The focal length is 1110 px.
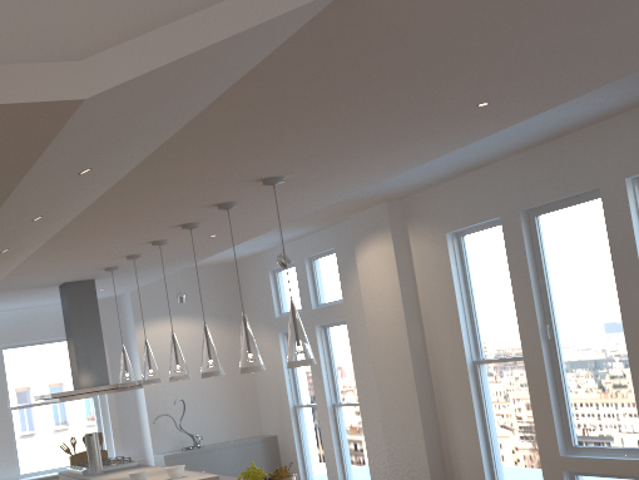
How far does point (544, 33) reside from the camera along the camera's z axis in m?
3.72

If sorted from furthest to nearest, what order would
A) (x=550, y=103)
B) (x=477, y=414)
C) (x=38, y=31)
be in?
1. (x=477, y=414)
2. (x=550, y=103)
3. (x=38, y=31)

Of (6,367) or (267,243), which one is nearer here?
(267,243)

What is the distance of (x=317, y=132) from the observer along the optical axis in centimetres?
476

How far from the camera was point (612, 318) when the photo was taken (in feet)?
23.1

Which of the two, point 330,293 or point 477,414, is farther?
point 330,293

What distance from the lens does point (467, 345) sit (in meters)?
8.50

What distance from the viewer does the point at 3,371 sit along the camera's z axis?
11.9 meters

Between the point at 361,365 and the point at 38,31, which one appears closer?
the point at 38,31

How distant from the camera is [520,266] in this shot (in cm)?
774

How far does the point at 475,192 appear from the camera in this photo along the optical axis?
8.15 m

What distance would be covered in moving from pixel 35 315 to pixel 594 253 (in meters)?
7.06

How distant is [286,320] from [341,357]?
1052 millimetres

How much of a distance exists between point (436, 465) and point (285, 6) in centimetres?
667

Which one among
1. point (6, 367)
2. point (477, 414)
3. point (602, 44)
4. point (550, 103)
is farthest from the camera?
point (6, 367)

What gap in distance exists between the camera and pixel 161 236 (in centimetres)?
750

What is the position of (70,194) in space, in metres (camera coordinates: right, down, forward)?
(-1.05, -0.19, 4.64)

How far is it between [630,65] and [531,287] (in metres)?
3.33

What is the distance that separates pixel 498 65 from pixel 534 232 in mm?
3713

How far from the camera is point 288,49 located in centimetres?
339

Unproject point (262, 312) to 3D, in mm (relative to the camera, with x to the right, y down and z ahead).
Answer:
(-627, 798, 12146)

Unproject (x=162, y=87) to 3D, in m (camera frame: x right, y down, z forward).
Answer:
(-0.42, -0.41, 2.96)

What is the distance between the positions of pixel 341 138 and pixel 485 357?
3.88 m
